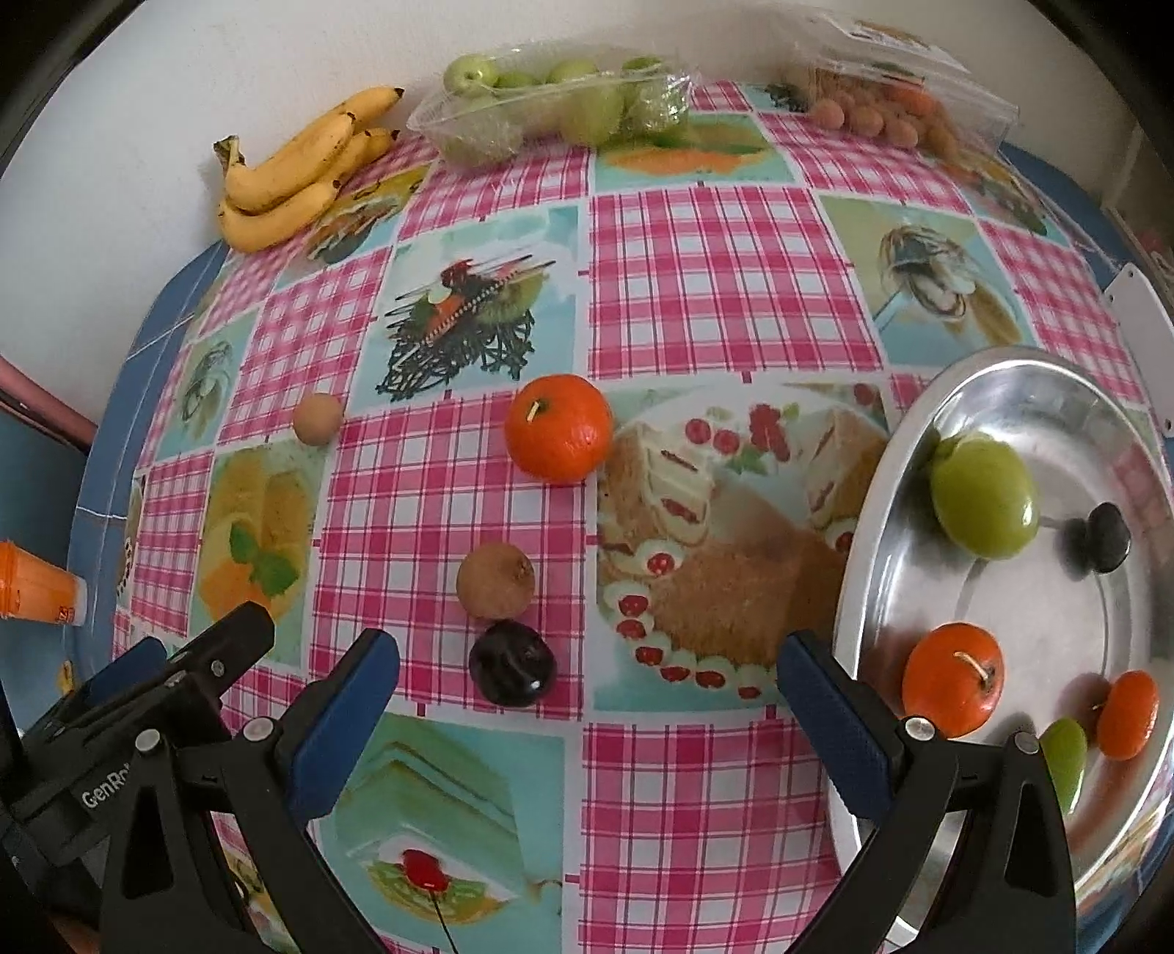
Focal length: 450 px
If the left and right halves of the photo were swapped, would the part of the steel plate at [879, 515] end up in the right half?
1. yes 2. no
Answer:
2
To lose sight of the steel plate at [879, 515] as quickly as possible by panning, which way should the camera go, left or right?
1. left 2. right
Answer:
1
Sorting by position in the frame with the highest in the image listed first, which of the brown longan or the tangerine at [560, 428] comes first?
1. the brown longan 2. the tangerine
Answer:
2
